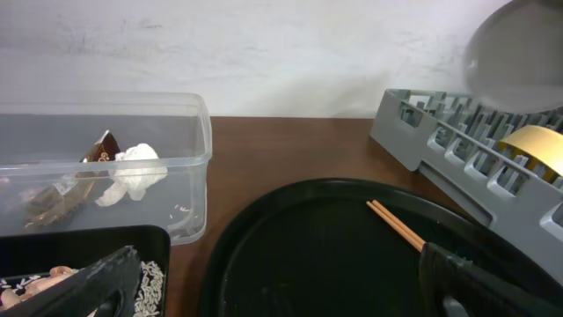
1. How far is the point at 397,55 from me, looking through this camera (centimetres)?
approx. 67.0 centimetres
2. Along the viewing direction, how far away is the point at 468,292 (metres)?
approx. 0.071 metres
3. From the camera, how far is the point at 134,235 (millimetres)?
approx. 266 millimetres
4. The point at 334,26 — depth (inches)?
approx. 23.5 inches
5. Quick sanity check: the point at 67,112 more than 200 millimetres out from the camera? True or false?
true
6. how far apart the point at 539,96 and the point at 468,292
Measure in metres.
approx. 0.448 metres
